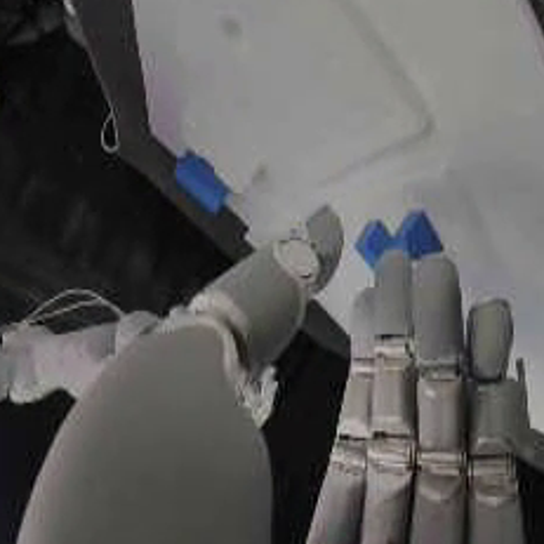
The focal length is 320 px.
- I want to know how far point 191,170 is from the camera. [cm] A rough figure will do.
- It's about 31 centimeters away.
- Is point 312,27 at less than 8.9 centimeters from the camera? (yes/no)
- No
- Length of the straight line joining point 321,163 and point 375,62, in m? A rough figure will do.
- Approximately 0.08 meters.
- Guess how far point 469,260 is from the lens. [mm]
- About 140 millimeters from the camera.
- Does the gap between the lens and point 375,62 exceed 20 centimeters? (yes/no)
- No
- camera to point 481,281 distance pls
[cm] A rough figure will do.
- About 15 centimeters.
